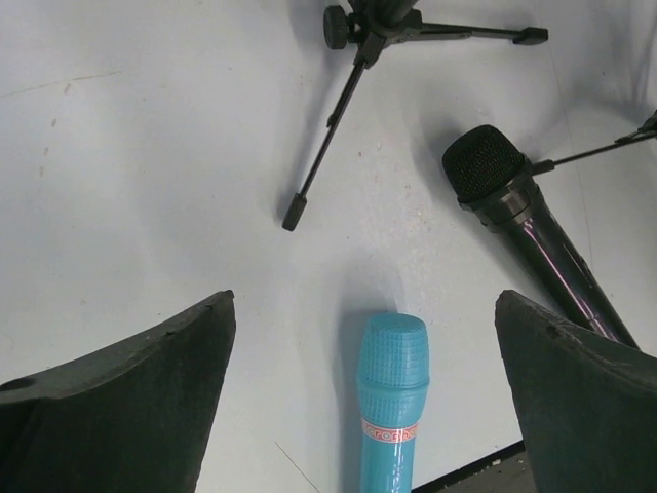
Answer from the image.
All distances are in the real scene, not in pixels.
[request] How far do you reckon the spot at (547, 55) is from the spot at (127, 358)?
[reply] 31.8 centimetres
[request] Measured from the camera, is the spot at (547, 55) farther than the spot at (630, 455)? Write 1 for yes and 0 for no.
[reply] 1
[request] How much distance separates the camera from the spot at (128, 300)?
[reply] 26.1 centimetres
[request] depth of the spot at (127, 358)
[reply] 9.3 centimetres
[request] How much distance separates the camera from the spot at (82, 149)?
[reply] 24.9 centimetres
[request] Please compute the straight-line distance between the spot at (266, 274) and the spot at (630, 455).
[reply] 22.3 centimetres
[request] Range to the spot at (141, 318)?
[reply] 26.3 centimetres
